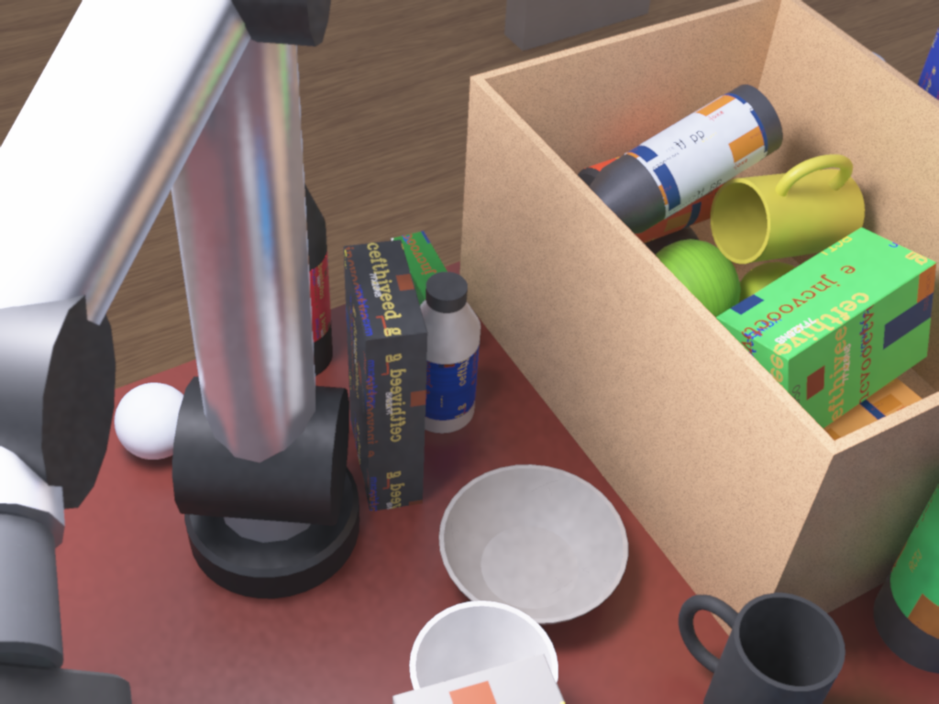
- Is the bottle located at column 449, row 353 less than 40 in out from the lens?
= Yes
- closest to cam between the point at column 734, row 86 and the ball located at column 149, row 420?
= ball located at column 149, row 420
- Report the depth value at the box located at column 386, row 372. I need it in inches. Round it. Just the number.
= 30
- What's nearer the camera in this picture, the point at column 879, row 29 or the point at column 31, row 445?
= point at column 31, row 445
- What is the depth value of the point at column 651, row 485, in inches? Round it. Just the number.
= 33
